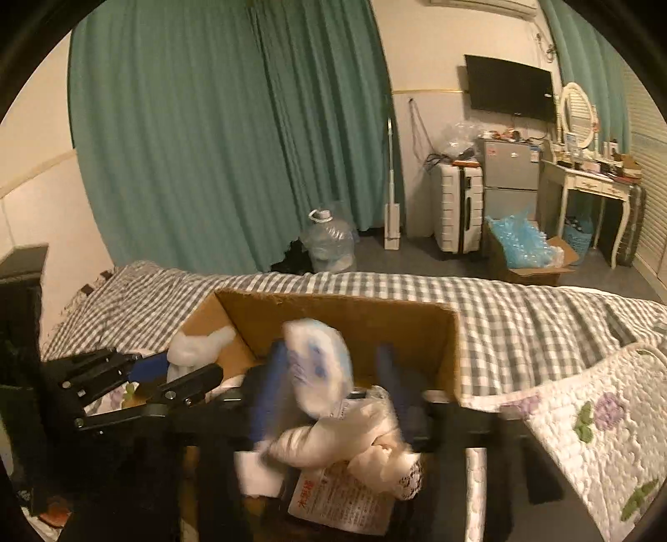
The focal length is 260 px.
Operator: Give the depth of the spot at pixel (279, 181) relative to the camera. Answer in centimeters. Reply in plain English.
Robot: In this image, the depth of the spot at pixel (279, 181) is roughly 183 centimeters.
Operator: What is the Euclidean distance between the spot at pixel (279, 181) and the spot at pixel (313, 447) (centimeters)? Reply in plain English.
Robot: The distance of the spot at pixel (279, 181) from the spot at pixel (313, 447) is about 194 centimeters.
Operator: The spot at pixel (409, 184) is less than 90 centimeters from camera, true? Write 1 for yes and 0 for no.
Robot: 0
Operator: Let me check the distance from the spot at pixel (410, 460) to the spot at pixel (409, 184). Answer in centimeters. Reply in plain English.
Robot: The Euclidean distance from the spot at pixel (410, 460) to the spot at pixel (409, 184) measures 194 centimeters.
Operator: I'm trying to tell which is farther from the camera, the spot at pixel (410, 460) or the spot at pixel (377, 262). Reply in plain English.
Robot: Depth comparison of the spot at pixel (410, 460) and the spot at pixel (377, 262): the farther is the spot at pixel (377, 262).
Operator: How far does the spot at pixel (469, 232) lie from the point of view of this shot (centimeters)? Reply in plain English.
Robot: The z-distance from the camera to the spot at pixel (469, 232) is 145 centimeters.
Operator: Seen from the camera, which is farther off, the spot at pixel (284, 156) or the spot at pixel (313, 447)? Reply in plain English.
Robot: Of the two, the spot at pixel (284, 156) and the spot at pixel (313, 447), the farther is the spot at pixel (284, 156).
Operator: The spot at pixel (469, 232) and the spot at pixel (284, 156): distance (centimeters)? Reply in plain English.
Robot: The 3D distance between the spot at pixel (469, 232) and the spot at pixel (284, 156) comes to 148 centimeters.
